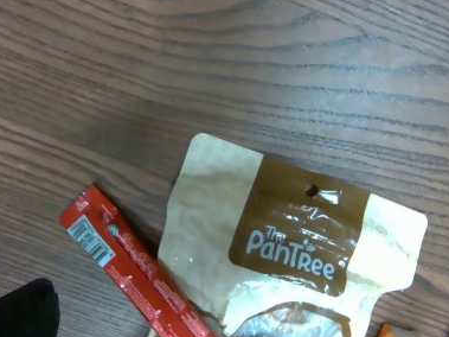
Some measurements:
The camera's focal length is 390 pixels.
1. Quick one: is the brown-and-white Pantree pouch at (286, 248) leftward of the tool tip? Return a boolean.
False
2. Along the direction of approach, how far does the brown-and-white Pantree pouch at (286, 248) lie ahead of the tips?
0.106 m.
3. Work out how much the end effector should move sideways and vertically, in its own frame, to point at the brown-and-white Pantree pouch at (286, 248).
Right: 0.019 m, then down: 0.068 m.
